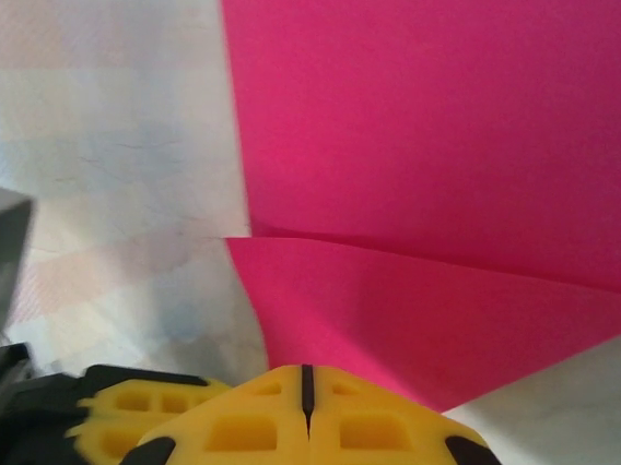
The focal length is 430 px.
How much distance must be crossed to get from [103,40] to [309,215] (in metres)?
0.110

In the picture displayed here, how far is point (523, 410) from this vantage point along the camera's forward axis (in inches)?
3.29

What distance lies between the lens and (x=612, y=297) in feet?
0.222

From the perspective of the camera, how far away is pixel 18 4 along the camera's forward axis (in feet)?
0.650

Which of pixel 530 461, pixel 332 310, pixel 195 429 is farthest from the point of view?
pixel 332 310

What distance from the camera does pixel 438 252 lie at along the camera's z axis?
0.283 feet

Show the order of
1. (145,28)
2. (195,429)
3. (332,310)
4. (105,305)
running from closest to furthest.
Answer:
1. (195,429)
2. (332,310)
3. (145,28)
4. (105,305)

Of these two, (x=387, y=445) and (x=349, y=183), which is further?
(x=349, y=183)

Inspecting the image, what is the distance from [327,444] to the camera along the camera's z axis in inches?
2.40

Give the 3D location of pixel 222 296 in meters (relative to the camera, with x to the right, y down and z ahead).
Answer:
(-0.030, 0.022, 0.146)

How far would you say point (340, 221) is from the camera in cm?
10.1

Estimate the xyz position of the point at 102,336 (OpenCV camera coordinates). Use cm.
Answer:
(-12.0, 6.0, 24.5)

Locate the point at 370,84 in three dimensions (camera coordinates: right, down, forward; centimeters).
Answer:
(1.2, -3.0, 8.6)

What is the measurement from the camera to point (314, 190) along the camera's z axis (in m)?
0.104

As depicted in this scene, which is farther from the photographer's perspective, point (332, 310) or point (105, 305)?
point (105, 305)

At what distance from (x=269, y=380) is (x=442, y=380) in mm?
38

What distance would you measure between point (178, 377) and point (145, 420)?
2.5 centimetres

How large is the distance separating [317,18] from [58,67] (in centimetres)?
15.2

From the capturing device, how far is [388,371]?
0.103 m

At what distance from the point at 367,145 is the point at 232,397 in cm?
5.6

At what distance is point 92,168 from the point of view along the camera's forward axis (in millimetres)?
190

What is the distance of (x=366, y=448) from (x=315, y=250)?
49mm

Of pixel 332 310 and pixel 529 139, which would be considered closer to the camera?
pixel 529 139
